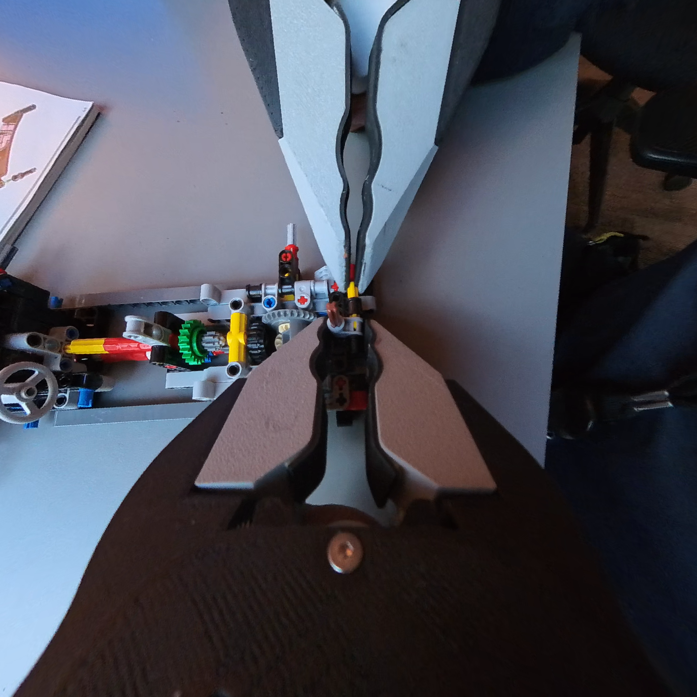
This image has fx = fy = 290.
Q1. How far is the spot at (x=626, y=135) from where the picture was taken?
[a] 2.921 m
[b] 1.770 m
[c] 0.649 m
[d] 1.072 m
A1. d

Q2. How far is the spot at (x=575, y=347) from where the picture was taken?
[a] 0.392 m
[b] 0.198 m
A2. b

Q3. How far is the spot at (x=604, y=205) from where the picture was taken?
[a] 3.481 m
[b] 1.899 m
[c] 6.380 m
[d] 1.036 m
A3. d

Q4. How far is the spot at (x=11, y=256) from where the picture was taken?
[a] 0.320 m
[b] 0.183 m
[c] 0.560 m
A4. b

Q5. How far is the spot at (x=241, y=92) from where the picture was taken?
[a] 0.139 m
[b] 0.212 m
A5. b

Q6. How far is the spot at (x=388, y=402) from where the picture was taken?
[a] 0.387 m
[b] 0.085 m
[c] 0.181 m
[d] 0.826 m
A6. b

